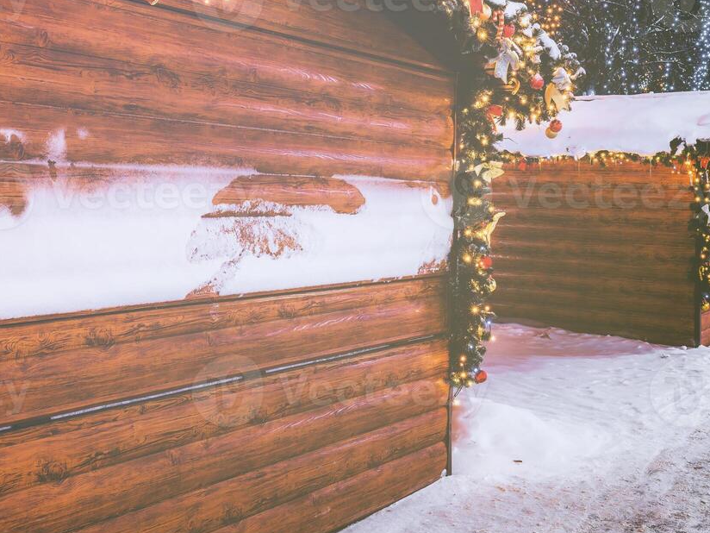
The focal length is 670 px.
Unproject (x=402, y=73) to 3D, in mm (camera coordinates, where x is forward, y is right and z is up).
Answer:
(4990, 348, 1451)

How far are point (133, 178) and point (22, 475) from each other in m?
1.45

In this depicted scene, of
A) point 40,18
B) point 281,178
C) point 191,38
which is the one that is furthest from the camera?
point 281,178

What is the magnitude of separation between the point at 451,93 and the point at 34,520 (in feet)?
14.1

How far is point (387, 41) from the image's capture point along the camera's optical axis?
15.7ft

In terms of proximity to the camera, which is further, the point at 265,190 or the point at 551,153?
the point at 551,153

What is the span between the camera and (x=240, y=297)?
3.86 m

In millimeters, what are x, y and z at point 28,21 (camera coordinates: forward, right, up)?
(2746, -1436, 1078)

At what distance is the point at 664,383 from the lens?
30.3 ft

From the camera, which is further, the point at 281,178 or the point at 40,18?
the point at 281,178

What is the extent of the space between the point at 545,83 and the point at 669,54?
16836 millimetres

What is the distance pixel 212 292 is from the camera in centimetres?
367

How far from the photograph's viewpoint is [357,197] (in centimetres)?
462

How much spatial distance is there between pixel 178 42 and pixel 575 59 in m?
3.83

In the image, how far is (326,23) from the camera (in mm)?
4259

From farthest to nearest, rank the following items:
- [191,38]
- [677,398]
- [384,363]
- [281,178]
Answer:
1. [677,398]
2. [384,363]
3. [281,178]
4. [191,38]

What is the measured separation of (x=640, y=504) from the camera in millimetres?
5537

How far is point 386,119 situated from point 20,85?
107 inches

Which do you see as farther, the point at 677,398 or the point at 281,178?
the point at 677,398

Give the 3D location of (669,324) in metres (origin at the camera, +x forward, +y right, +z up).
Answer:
(11.46, 5.01, -0.90)

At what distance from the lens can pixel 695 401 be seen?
27.9 feet

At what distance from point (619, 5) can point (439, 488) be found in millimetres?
17174

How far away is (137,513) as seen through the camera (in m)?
3.39
